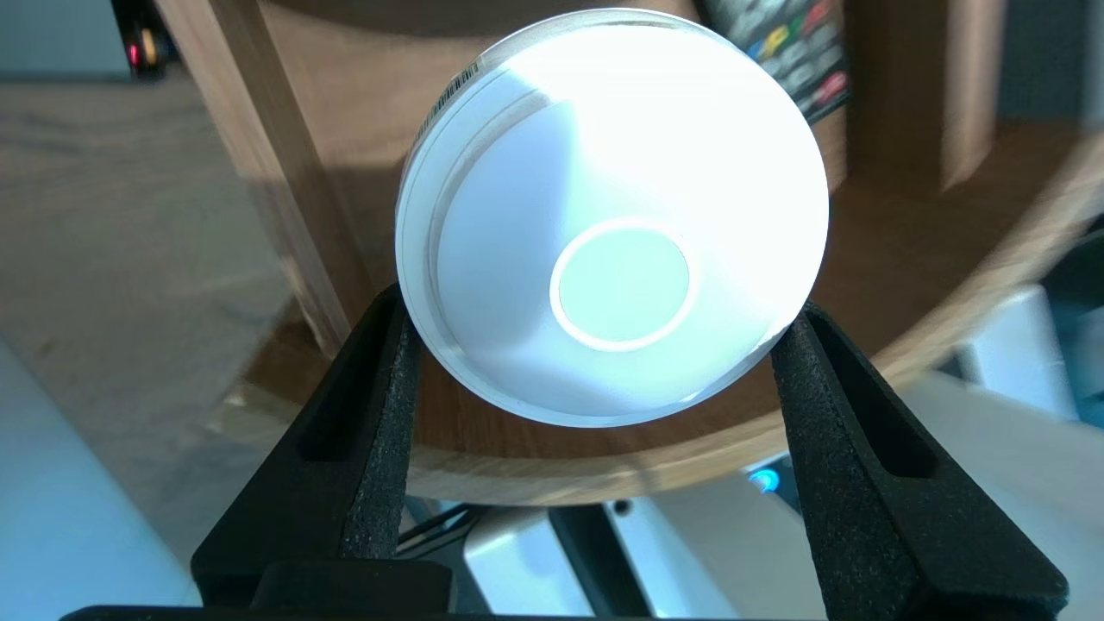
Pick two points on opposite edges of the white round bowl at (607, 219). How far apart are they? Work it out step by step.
True span ≈ 7.5 cm
Edges: (463, 385), (749, 58)
Span in pixels = √((749 − 463)² + (385 − 58)²) = 434 px
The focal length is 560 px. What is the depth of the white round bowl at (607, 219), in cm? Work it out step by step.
Distance = focal length × true span ÷ span in pixels = 560 × 7.5 ÷ 434 = 9.7 cm
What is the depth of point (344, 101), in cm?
23.4
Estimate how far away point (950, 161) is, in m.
0.225
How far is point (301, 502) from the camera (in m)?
0.071
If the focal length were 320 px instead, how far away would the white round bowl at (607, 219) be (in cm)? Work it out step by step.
Distance = focal length × true span ÷ span in pixels = 320 × 7.5 ÷ 434 = 5.5 cm
